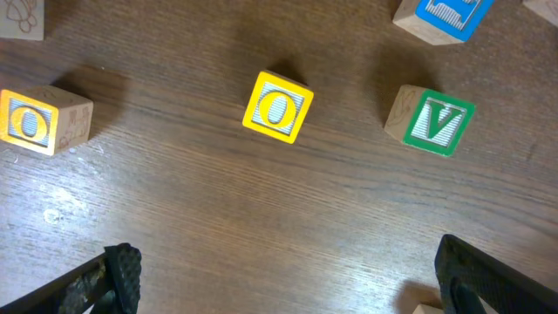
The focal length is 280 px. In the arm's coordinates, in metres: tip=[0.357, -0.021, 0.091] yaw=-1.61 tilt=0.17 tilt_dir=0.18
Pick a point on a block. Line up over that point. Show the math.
Block: pixel (45, 113)
Spot straight below the gripper: (283, 164)
Gap right in the image ~ -0.131 m
Gap up in the image ~ 0.037 m
Image right, in the arm's axes = (cos(yaw), sin(yaw)) = (cos(-1.61), sin(-1.61)) = (-0.039, -0.999)
Image up, in the arm's axes = (-sin(yaw), cos(yaw)) = (0.999, -0.039)
Move = gap right * image right + gap up * image up = -0.131 * (-0.039, -0.999) + 0.037 * (0.999, -0.039) = (0.042, 0.129) m
New position = tip + move = (0.357, -0.021) + (0.042, 0.129) = (0.399, 0.108) m
Distance to move = sqrt(0.042**2 + 0.129**2) = 0.136 m
Lined up before the move (within 0.02 m)? 0.136 >= 0.02, so no
